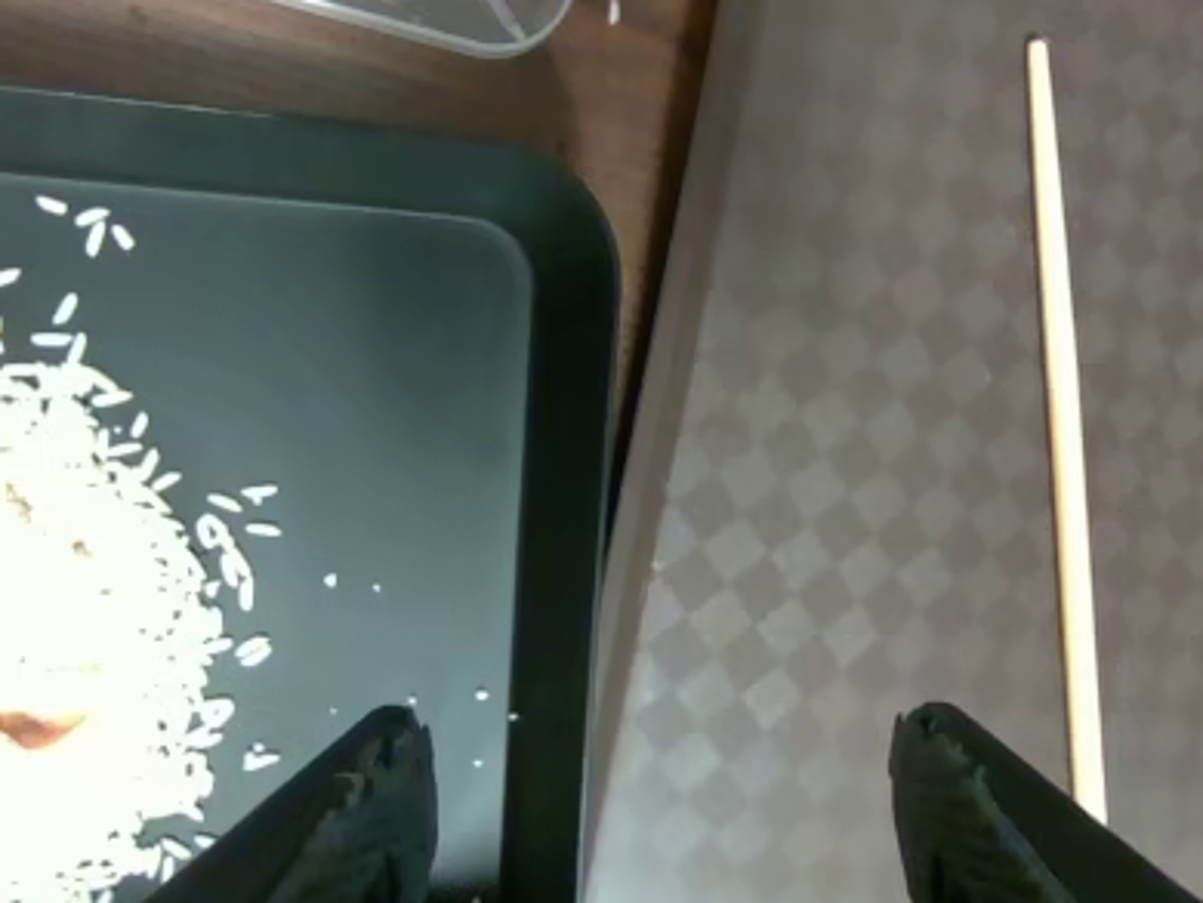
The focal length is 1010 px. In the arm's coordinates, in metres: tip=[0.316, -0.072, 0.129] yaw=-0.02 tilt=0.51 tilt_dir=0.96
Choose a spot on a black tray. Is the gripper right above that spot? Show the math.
Black tray: pixel (350, 318)
Spot straight below the gripper: (467, 529)
Gap right in the picture: about -0.025 m
Gap up in the picture: about 0.046 m
Picture right, in the arm's axes = (cos(yaw), sin(yaw)) = (cos(-0.02), sin(-0.02)) = (1.000, -0.020)
Picture up, in the arm's axes = (-sin(yaw), cos(yaw)) = (0.020, 1.000)
Move = gap right * picture right + gap up * picture up = -0.025 * (1.000, -0.020) + 0.046 * (0.020, 1.000) = (-0.024, 0.046) m
Target = tip + move = (0.316, -0.072) + (-0.024, 0.046) = (0.292, -0.026) m
Length of the move = sqrt((-0.024)^2 + 0.046^2) = 0.052 m
Lined up (within 0.02 m)? 0.052 >= 0.02, so no
